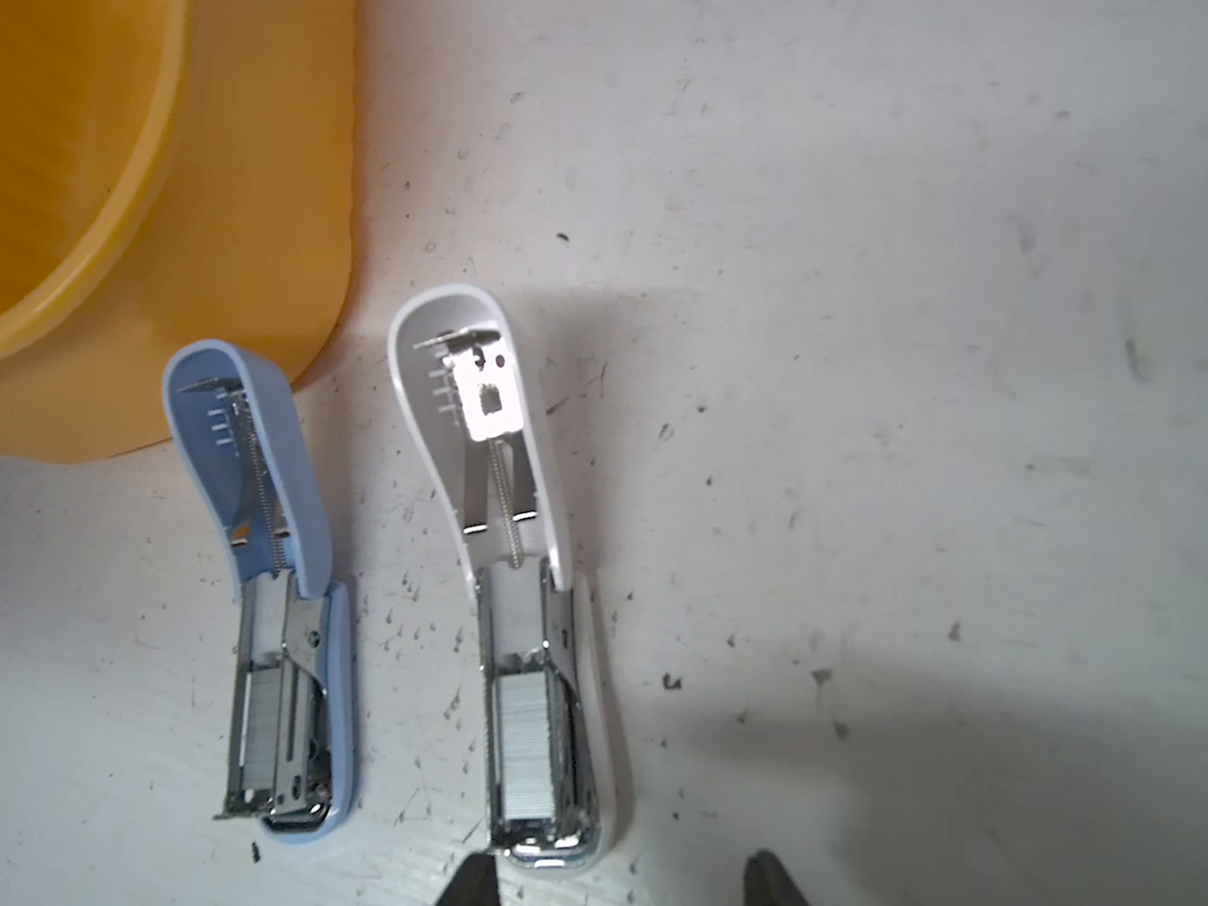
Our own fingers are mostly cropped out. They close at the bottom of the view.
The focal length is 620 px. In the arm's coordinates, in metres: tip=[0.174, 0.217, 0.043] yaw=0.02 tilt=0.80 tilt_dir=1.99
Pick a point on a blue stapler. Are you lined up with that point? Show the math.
Blue stapler: pixel (229, 397)
Spot straight below the gripper: (673, 837)
Error right in the picture ≈ -0.099 m
Error up in the picture ≈ 0.093 m
Picture right, in the arm's axes = (cos(yaw), sin(yaw)) = (cos(0.02), sin(0.02)) = (1.000, 0.020)
Picture up, in the arm's axes = (-sin(yaw), cos(yaw)) = (-0.020, 1.000)
Move = error right · picture right + error up · picture up = -0.099 · (1.000, 0.020) + 0.093 · (-0.020, 1.000) = (-0.101, 0.091) m
Target = tip + move = (0.174, 0.217) + (-0.101, 0.091) = (0.073, 0.308) m
Distance to move = √((-0.101)² + 0.091²) = 0.136 m
Lined up (within 0.02 m)? 0.136 ≥ 0.02, so no
